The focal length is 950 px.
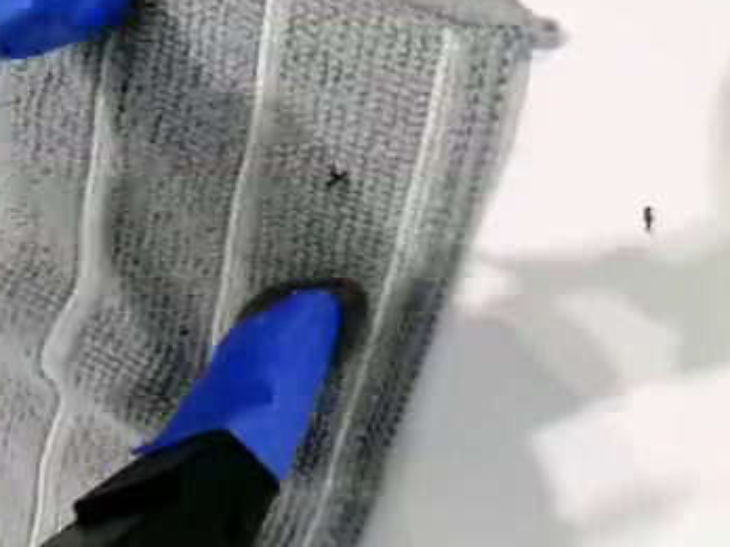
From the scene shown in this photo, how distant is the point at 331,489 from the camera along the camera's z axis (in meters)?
0.154

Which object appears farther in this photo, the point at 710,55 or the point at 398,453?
the point at 398,453

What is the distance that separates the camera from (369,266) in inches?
5.03

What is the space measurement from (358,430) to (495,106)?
0.058m

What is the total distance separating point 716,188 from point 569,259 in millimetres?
21

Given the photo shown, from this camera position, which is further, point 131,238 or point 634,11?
point 131,238

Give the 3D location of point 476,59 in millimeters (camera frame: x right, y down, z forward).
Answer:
(13, -25, 112)

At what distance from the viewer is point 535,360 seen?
13.1 cm

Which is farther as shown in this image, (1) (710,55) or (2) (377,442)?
(2) (377,442)

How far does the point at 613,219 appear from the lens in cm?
11.7

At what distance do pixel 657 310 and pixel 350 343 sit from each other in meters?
0.043

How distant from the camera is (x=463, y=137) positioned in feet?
0.377

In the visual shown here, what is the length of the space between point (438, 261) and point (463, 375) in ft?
0.066

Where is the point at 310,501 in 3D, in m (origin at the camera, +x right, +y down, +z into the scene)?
(-0.009, 0.037, 0.157)

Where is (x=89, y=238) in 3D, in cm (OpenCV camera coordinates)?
(-4.3, -0.5, 14.9)

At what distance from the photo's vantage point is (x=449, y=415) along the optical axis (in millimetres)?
140

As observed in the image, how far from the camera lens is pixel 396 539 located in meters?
0.155

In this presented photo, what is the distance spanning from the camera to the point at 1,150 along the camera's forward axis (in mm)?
151

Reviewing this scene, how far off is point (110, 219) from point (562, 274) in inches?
2.70

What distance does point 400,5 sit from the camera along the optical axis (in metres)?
0.112

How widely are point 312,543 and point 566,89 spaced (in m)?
0.089
